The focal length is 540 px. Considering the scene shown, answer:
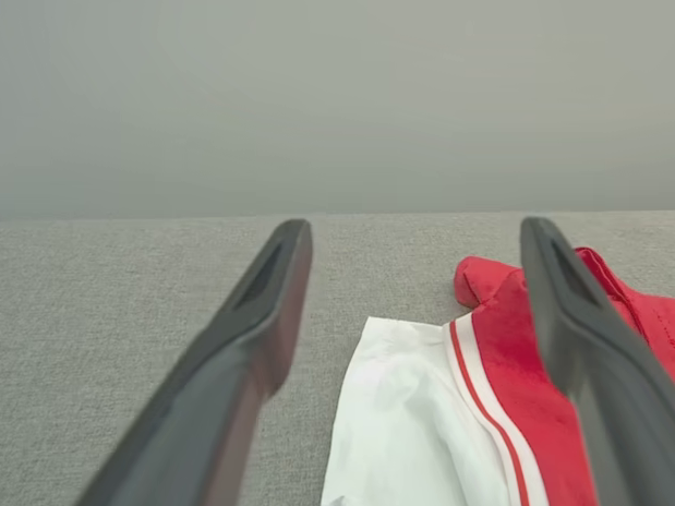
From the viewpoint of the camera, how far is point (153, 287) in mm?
358

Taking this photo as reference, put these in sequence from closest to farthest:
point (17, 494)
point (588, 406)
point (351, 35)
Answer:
point (588, 406) → point (17, 494) → point (351, 35)

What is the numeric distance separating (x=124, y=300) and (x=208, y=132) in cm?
34.6

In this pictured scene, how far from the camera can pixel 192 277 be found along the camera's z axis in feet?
1.213

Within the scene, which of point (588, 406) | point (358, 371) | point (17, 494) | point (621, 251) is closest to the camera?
point (588, 406)

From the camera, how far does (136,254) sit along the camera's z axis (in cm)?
39.6

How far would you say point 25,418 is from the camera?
0.273 metres

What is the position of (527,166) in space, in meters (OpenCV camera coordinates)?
(0.249, -0.114, 0.671)

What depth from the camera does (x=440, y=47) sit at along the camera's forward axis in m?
0.581

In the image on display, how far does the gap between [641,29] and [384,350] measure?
529 millimetres

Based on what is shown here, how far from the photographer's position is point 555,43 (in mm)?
577

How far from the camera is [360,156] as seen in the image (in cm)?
66.3

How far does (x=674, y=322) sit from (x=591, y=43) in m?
0.423

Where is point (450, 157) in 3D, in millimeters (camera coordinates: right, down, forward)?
(145, -123, 663)

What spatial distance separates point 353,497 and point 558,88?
0.549 meters

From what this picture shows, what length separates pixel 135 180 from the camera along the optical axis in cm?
68.3

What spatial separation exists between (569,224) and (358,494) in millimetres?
332

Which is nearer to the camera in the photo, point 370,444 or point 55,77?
point 370,444

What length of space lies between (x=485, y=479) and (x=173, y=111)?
1.773ft

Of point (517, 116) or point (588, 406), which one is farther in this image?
point (517, 116)

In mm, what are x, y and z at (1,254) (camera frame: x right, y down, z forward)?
(-235, 0, 395)

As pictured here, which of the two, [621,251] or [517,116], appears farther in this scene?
[517,116]

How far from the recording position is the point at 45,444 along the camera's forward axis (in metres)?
0.261
